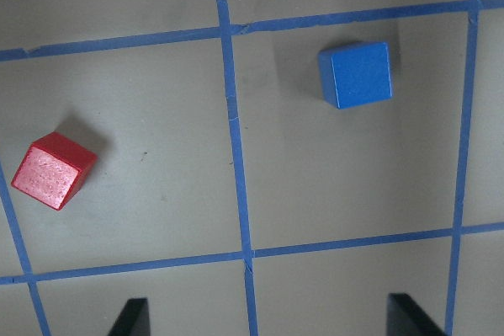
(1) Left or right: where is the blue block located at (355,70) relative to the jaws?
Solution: Right
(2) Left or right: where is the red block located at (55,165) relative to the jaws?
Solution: Left
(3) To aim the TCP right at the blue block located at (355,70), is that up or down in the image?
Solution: Up
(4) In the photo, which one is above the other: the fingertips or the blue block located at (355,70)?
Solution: The blue block located at (355,70)
